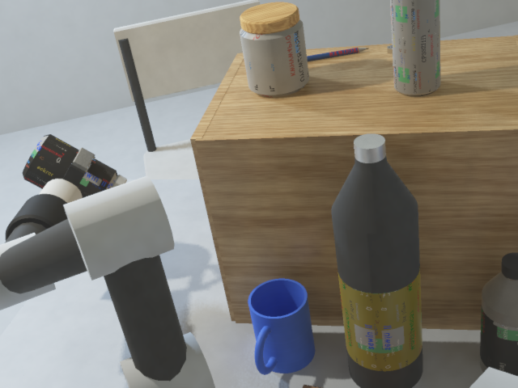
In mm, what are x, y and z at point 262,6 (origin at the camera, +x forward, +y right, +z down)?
(864, 4, -229)

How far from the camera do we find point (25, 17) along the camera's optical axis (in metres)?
3.289

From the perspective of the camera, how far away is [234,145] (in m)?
0.796

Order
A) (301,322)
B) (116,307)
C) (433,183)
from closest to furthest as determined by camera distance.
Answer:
(116,307), (433,183), (301,322)

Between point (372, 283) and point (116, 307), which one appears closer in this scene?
point (116, 307)

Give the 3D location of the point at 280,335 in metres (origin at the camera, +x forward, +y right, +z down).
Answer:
(0.832, 0.025, 0.167)

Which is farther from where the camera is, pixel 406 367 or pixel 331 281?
pixel 331 281

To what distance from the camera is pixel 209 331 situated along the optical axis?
3.108ft

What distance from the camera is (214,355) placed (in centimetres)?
90.9

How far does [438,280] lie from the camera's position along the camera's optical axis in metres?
0.848

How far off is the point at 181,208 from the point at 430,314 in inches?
19.54

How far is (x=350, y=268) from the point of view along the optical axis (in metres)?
0.731

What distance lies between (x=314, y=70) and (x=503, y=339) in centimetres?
40.0

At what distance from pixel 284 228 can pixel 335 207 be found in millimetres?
137

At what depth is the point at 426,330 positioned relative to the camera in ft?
2.926

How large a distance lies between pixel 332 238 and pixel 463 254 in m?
0.152

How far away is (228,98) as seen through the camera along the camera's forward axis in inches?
34.89

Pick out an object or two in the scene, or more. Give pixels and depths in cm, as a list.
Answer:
- bottle (379, 271): 71.6 cm
